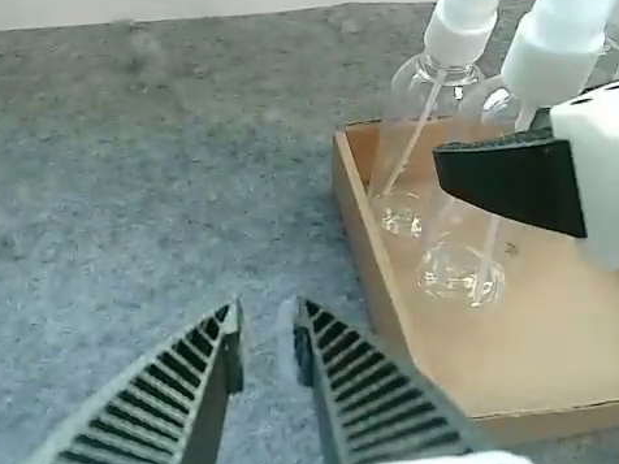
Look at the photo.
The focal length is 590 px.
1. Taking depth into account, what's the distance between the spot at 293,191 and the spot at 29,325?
Roughly 5.7 inches
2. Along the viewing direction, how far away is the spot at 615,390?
Roughly 10.0 inches
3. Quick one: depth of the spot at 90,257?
Roughly 11.1 inches
